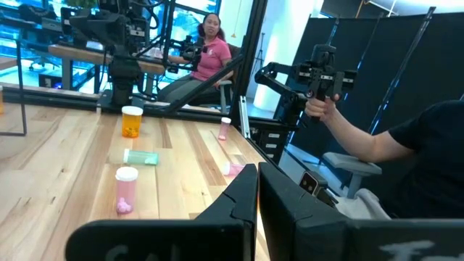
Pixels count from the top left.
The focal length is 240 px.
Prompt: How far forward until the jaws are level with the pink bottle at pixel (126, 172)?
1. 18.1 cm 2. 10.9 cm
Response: 1. 18.1 cm

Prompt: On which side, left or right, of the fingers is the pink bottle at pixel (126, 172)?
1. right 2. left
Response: 2. left

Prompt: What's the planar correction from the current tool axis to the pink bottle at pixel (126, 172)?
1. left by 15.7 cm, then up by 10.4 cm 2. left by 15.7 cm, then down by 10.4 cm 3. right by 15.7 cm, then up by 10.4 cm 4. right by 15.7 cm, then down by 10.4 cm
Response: 2. left by 15.7 cm, then down by 10.4 cm

